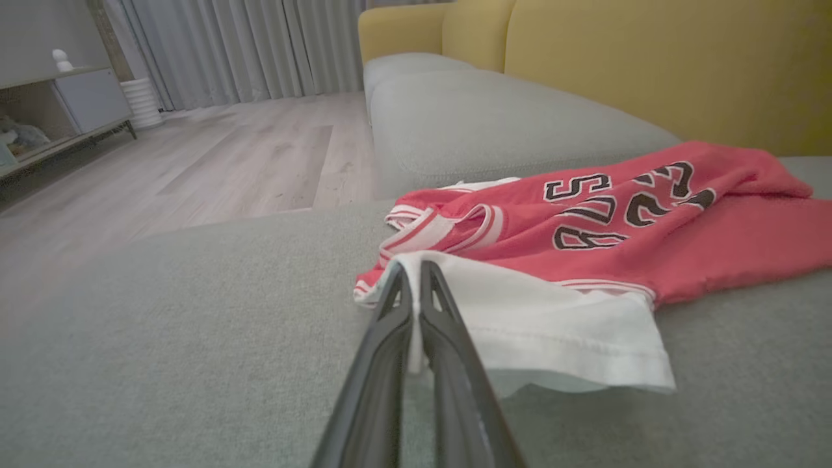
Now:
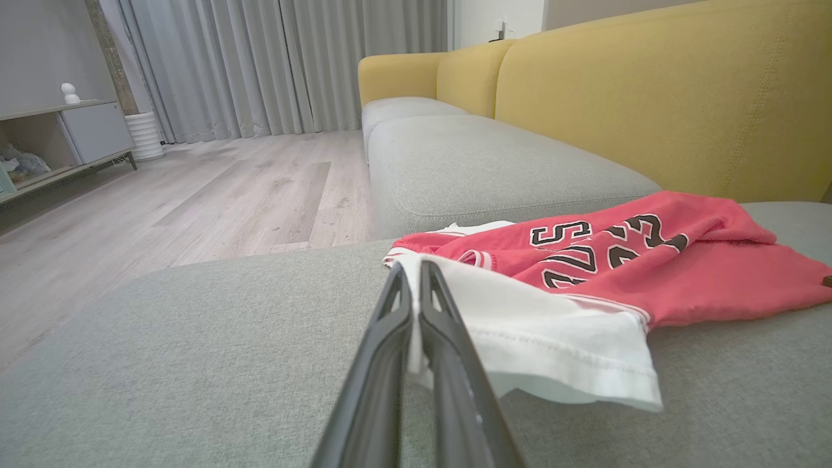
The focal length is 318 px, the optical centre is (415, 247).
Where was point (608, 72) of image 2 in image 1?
[629, 16]
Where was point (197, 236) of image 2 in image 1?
[201, 204]
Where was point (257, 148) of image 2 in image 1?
[256, 113]
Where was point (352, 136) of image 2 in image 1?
[354, 98]
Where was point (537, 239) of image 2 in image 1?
[551, 194]
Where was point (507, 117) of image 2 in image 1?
[517, 71]
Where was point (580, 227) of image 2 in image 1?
[598, 180]
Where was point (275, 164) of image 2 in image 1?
[276, 128]
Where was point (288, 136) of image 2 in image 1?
[288, 99]
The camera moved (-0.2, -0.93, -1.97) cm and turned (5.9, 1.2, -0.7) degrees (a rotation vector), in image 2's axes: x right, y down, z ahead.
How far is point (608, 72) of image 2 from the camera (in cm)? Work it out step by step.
Same point in image 1: (629, 16)
Lens distortion: too large to triangulate
Depth ≈ 78.4 cm
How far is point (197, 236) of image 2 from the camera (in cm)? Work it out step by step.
Same point in image 1: (201, 204)
Lens distortion: small
Without the rotation = (201, 204) rotated by (-5.9, -1.2, 0.7) degrees = (194, 234)
Parallax in x = 194 − 197 = -3 px, too small to triangulate
Depth ≈ 125.3 cm
